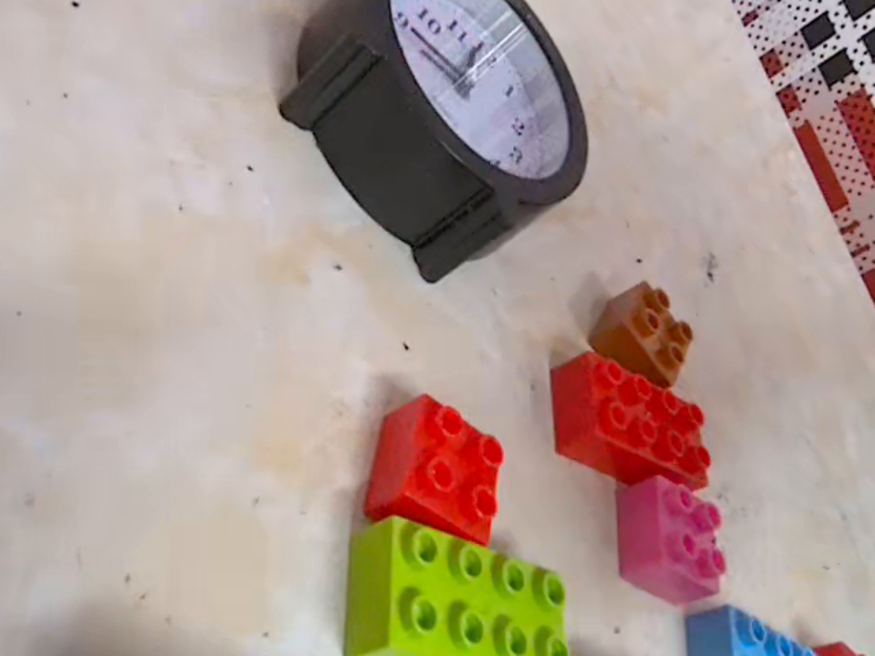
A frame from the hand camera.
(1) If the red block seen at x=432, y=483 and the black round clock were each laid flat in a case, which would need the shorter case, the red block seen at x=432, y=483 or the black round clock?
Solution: The red block.
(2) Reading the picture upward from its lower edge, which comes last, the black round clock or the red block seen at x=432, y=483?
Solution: The black round clock.
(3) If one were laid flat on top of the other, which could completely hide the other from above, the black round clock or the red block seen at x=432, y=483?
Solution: The black round clock.
